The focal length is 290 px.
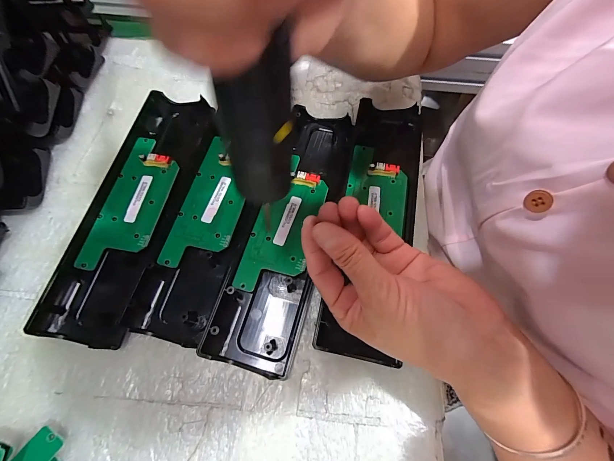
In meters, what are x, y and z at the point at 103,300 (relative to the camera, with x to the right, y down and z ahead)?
(-0.167, 0.057, 0.234)

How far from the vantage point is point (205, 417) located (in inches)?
8.26

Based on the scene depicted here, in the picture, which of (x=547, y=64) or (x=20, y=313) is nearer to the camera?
(x=547, y=64)

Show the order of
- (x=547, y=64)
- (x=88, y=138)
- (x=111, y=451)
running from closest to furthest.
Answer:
(x=547, y=64) → (x=111, y=451) → (x=88, y=138)

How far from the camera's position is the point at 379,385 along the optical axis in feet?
0.704

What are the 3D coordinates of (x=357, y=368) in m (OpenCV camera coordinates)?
(0.038, 0.105, 0.217)

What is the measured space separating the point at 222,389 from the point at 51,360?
5.43 inches

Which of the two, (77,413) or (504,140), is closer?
(504,140)

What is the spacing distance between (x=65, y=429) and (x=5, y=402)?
0.175 ft

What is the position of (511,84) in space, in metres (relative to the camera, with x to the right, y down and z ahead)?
(0.117, -0.084, 0.163)

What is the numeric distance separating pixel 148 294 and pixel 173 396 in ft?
0.263

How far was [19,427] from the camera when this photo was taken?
0.207 m

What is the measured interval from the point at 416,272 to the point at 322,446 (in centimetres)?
14.2

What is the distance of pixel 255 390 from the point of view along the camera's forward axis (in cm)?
21.5

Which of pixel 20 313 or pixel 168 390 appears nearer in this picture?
pixel 168 390

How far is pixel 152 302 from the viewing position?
0.762ft

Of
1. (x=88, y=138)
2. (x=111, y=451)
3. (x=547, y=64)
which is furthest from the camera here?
(x=88, y=138)

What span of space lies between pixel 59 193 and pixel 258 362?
0.256m

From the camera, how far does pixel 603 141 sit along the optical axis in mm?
124

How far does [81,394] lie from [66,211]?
16.4cm

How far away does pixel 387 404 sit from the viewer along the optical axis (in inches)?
8.27

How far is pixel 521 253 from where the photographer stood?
16.0 centimetres

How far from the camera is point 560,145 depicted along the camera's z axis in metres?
0.132
